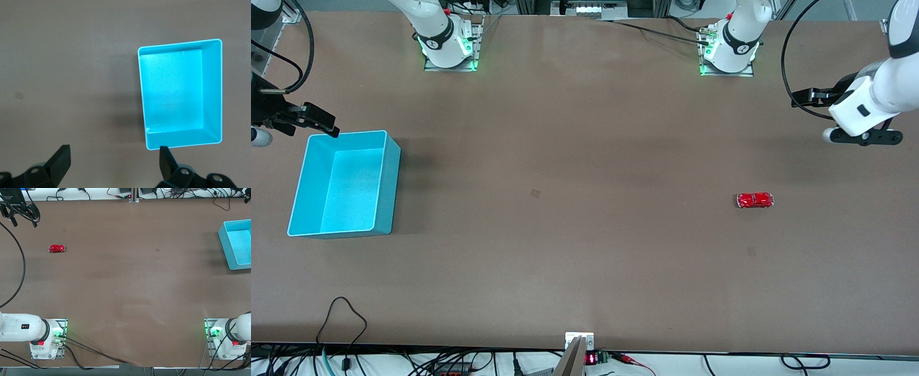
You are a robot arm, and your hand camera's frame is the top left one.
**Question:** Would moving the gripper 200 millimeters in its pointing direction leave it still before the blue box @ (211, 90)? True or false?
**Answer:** true

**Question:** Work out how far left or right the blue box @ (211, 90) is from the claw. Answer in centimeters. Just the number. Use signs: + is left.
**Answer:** -29.3

